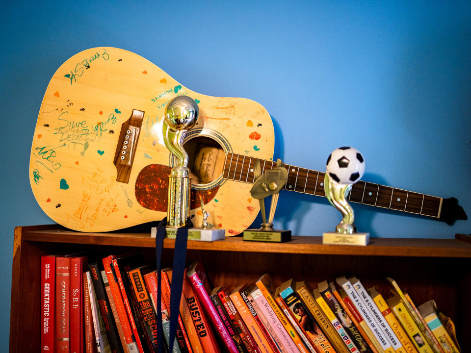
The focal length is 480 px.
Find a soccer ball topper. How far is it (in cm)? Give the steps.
Location: (345, 165)
Edge pixels: (326, 167), (364, 163)
Size in the image = sqrt((364 - 326)**2 + (167 - 163)**2) = 38 px
Actual size ~ 7.2 cm
Distance = focal length * actual size / size in the image = 480 * 7.2 / 38 = 90.9 cm
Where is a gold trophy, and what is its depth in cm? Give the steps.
Location: (181, 173)
Edge pixels: (175, 97), (188, 239)
Size in the image = sqrt((188 - 175)**2 + (239 - 97)**2) = 143 px
Actual size ~ 28.9 cm
Distance = focal length * actual size / size in the image = 480 * 28.9 / 143 = 97.0 cm
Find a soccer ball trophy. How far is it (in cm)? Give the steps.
Location: (339, 191)
Edge pixels: (343, 147), (345, 244)
Size in the image = sqrt((345 - 343)**2 + (244 - 147)**2) = 97 px
Actual size ~ 18.3 cm
Distance = focal length * actual size / size in the image = 480 * 18.3 / 97 = 90.6 cm
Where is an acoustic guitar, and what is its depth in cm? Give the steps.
Location: (135, 162)
Edge pixels: (35, 130), (462, 209)
Size in the image = sqrt((462 - 35)**2 + (209 - 130)**2) = 434 px
Actual size ~ 95.7 cm
Distance = focal length * actual size / size in the image = 480 * 95.7 / 434 = 105.8 cm
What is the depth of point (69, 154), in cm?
106.2
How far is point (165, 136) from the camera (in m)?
1.01
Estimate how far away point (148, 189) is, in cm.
103.8
